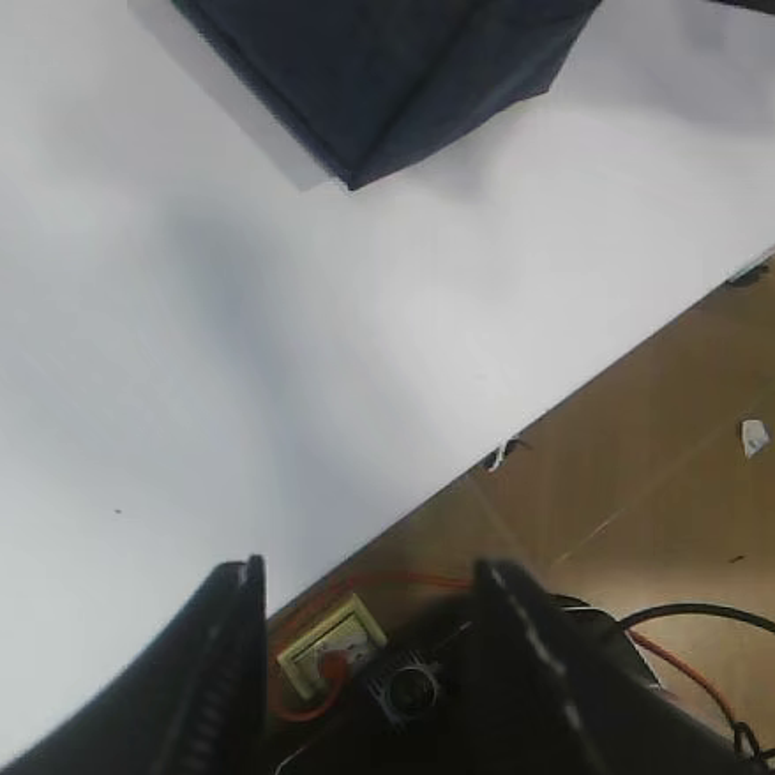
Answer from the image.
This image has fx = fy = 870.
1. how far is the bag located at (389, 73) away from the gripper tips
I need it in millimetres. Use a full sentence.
From the end effector fingertips to the bag located at (389, 73) it is 222 millimetres.
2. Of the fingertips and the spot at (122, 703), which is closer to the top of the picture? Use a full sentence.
The fingertips are nearer the top of the picture than the spot at (122, 703).
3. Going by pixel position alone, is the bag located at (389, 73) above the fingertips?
Yes.
